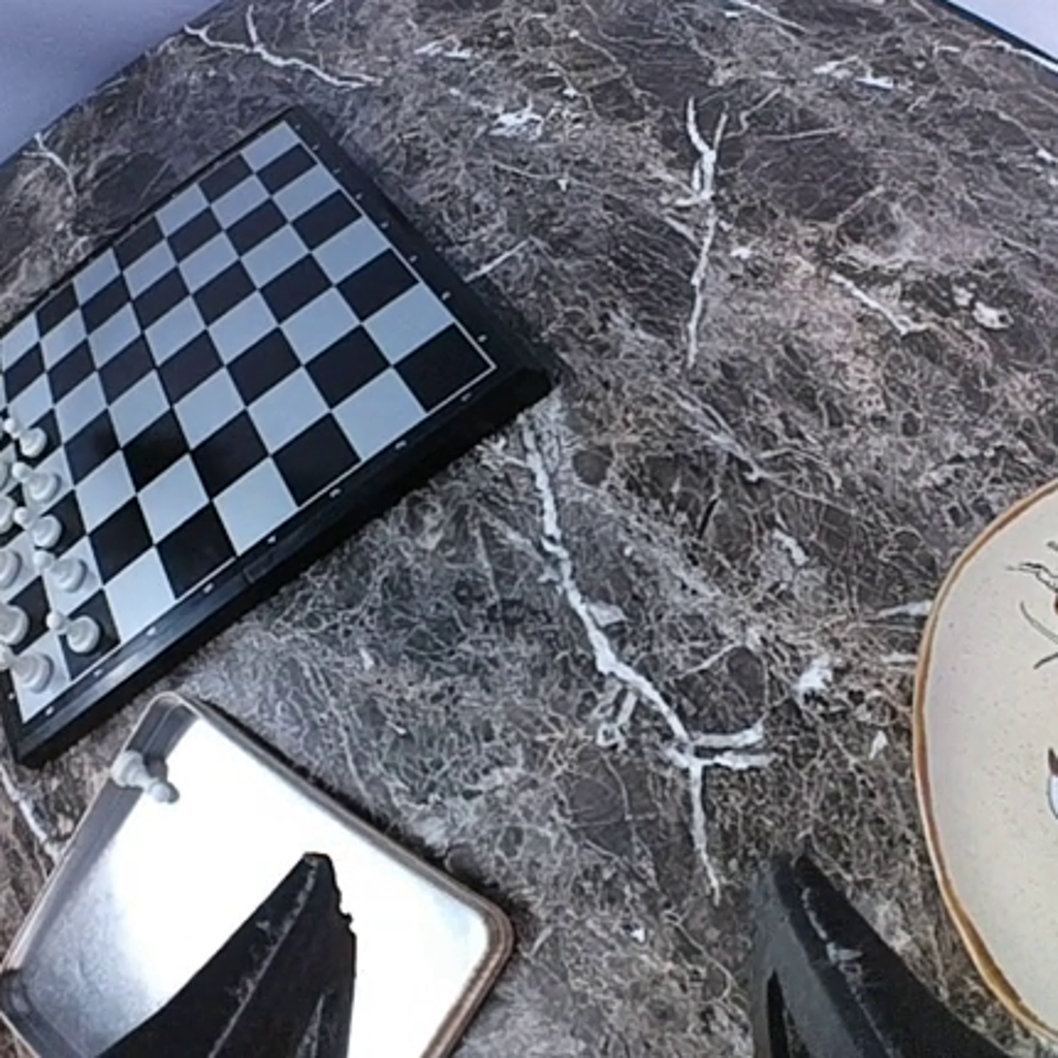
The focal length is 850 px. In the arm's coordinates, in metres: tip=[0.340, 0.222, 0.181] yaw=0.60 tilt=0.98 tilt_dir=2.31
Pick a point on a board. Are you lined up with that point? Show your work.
Board: at (266, 362)
Going straight down, the gripper lands at: (670, 901)
Offset right in the picture ≈ -0.163 m
Offset up in the picture ≈ 0.222 m
Picture right, in the arm's axes = (cos(yaw), sin(yaw)) = (cos(0.60), sin(0.60)) = (0.825, 0.565)
Picture up, in the arm's axes = (-sin(yaw), cos(yaw)) = (-0.565, 0.825)
Move = offset right × picture right + offset up × picture up = -0.163 × (0.825, 0.565) + 0.222 × (-0.565, 0.825) = (-0.260, 0.091) m
New position = tip + move = (0.340, 0.222) + (-0.260, 0.091) = (0.080, 0.313) m
Length of the move = √((-0.260)² + 0.091²) = 0.275 m
Lined up (within 0.02 m)? 0.275 ≥ 0.02, so no
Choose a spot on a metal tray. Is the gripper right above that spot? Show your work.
Metal tray: at (153, 886)
Going straight down, the gripper lands at: (670, 901)
Offset right in the picture ≈ -0.196 m
Offset up in the picture ≈ -0.004 m
Picture right, in the arm's axes = (cos(yaw), sin(yaw)) = (cos(0.60), sin(0.60)) = (0.825, 0.565)
Picture up, in the arm's axes = (-sin(yaw), cos(yaw)) = (-0.565, 0.825)
Move = offset right × picture right + offset up × picture up = -0.196 × (0.825, 0.565) + (-0.004) × (-0.565, 0.825) = (-0.159, -0.114) m
New position = tip + move = (0.340, 0.222) + (-0.159, -0.114) = (0.181, 0.108) m
Length of the move = √((-0.159)² + (-0.114)²) = 0.196 m
Lined up (within 0.02 m)? 0.196 ≥ 0.02, so no
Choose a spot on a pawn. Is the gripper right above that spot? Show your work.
Pawn: at (131, 773)
Going straight down, the gripper lands at: (670, 901)
Offset right in the picture ≈ -0.203 m
Offset up in the picture ≈ 0.040 m
Picture right, in the arm's axes = (cos(yaw), sin(yaw)) = (cos(0.60), sin(0.60)) = (0.825, 0.565)
Picture up, in the arm's axes = (-sin(yaw), cos(yaw)) = (-0.565, 0.825)
Move = offset right × picture right + offset up × picture up = -0.203 × (0.825, 0.565) + 0.040 × (-0.565, 0.825) = (-0.190, -0.082) m
New position = tip + move = (0.340, 0.222) + (-0.190, -0.082) = (0.150, 0.140) m
Length of the move = √((-0.190)² + (-0.082)²) = 0.207 m
Lined up (within 0.02 m)? 0.207 ≥ 0.02, so no
